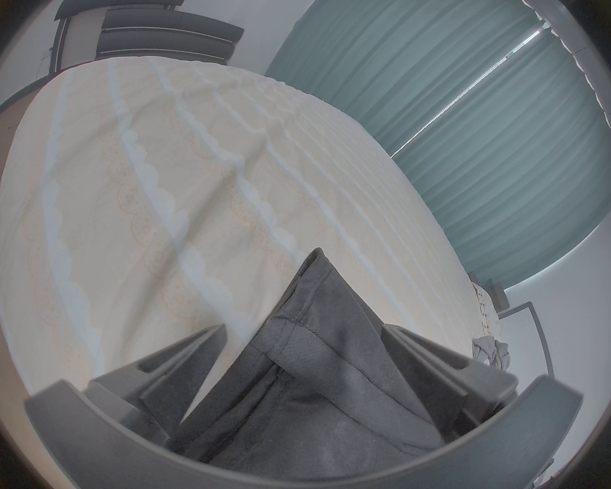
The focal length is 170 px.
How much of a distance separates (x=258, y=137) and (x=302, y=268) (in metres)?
0.179

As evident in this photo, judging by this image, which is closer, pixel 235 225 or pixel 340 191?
pixel 235 225

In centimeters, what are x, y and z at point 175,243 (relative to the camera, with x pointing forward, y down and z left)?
(9.2, -0.1, 8.1)

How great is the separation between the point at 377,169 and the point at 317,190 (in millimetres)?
397

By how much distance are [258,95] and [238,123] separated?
0.543ft

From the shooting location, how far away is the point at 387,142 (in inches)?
47.53

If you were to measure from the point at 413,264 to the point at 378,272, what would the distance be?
0.151m

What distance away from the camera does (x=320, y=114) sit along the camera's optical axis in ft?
1.534

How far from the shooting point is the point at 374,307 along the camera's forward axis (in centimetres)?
18.2

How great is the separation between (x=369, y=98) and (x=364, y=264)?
1573 millimetres

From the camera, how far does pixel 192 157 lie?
0.426 feet

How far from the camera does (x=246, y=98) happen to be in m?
0.252

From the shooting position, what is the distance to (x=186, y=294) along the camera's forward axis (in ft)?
0.287

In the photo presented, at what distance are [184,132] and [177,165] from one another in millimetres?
57

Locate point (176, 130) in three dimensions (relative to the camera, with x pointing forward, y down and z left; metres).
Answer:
(0.132, -0.117, 0.132)

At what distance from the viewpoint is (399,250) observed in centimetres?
29.6

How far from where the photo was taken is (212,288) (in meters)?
0.099

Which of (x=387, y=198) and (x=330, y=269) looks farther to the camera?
(x=387, y=198)

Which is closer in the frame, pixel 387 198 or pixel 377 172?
pixel 387 198

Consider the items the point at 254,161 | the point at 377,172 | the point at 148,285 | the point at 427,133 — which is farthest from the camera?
the point at 427,133

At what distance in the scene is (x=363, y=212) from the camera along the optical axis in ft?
0.887

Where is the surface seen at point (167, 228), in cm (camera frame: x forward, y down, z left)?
(9.3, -1.0, 8.8)

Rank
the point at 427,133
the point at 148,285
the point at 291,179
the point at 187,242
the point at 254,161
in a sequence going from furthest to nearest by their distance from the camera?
the point at 427,133
the point at 291,179
the point at 254,161
the point at 187,242
the point at 148,285
